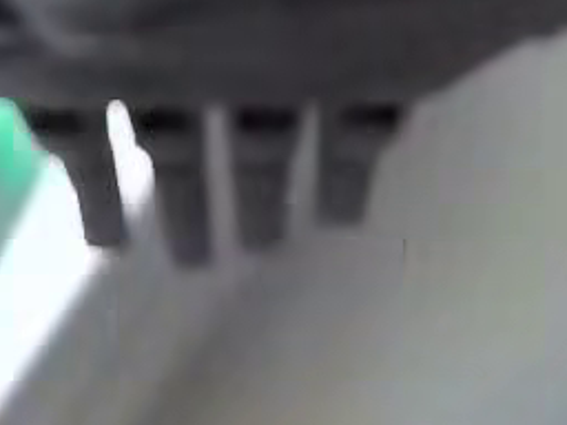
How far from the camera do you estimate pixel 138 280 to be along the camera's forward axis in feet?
1.126

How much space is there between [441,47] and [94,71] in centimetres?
3.5

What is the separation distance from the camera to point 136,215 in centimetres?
32.2

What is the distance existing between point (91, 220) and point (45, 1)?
7.3 centimetres

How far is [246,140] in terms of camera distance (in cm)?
10.1

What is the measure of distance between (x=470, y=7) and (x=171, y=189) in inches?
2.57

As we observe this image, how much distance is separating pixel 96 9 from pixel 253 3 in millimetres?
14

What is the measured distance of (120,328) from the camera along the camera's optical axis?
353 millimetres

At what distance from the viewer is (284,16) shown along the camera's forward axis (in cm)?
6.1

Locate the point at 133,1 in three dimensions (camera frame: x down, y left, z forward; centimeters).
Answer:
(-1.8, 1.3, 5.7)

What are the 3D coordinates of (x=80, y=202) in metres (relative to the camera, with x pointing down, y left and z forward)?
(-0.002, 0.037, 0.120)

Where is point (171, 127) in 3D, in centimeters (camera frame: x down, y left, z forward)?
(-1.3, 1.7, 10.1)

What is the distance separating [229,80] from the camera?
0.070 m

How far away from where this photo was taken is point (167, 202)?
0.383 feet

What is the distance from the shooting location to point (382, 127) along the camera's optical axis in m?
0.103

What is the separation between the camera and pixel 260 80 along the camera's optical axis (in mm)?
70
